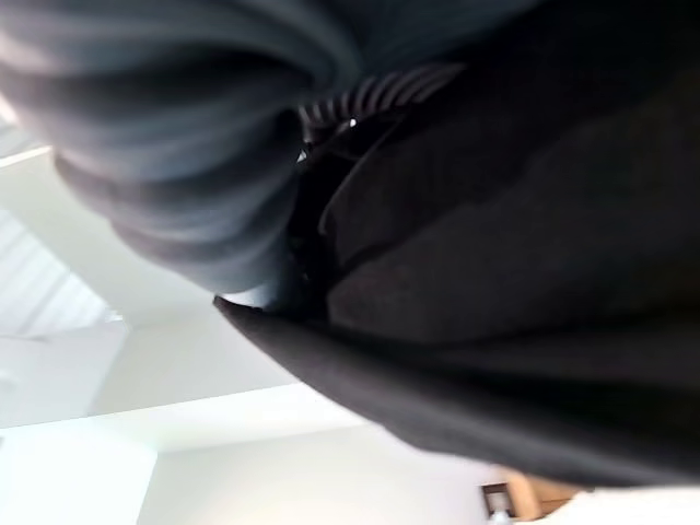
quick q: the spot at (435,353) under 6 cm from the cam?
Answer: no
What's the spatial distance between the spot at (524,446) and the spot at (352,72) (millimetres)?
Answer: 104 mm
